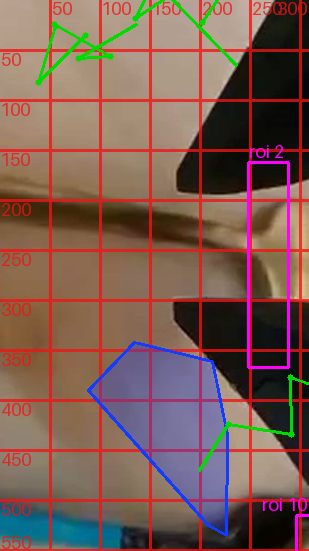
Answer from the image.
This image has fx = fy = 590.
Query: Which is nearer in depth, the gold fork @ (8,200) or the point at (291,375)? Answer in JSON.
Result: {"value": "point at (291,375)"}
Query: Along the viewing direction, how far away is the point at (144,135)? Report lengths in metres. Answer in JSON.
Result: {"value_m": 0.12}
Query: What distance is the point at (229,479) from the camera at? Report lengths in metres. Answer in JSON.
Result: {"value_m": 0.11}
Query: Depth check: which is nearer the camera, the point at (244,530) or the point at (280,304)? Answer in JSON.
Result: {"value": "point at (280,304)"}
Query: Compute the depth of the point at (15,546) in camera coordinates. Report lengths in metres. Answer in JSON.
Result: {"value_m": 0.09}
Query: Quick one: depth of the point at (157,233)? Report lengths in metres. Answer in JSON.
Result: {"value_m": 0.11}
